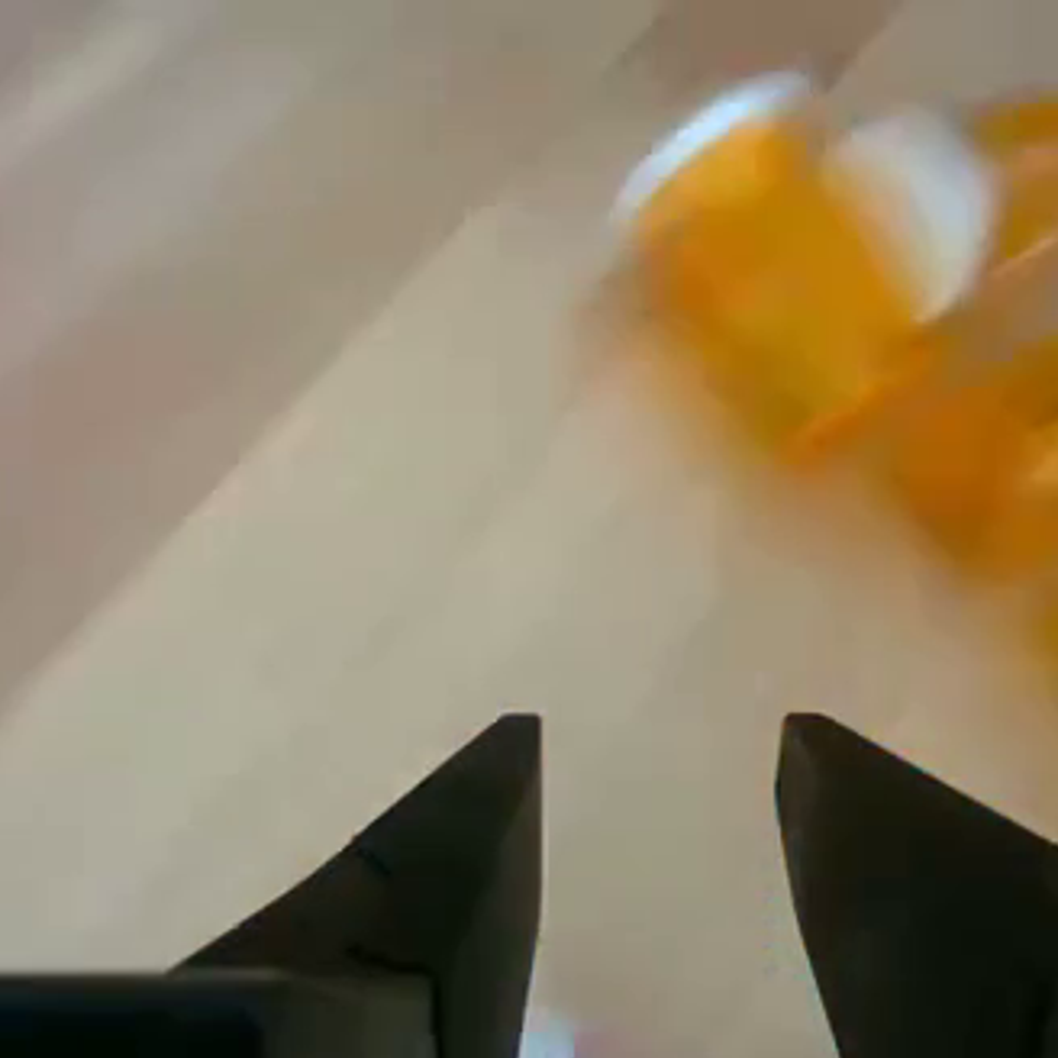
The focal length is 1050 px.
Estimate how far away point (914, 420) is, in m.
0.225
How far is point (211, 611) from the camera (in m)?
0.198
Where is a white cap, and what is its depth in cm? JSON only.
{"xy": [911, 159], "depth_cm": 20.0}
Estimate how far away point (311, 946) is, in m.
0.062
